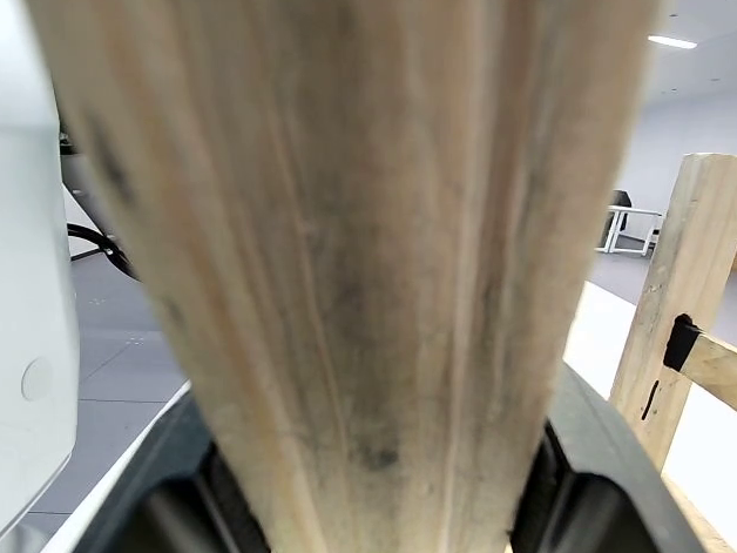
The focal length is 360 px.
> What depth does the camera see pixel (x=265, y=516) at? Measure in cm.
It's 6.3 cm away.
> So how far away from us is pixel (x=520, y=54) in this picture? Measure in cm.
I'd estimate 3.8 cm.
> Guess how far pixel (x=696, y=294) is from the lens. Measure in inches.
It's about 8.0 in away.
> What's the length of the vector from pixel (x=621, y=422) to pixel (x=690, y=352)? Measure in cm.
Close to 19.7 cm.
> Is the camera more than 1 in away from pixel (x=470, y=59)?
yep
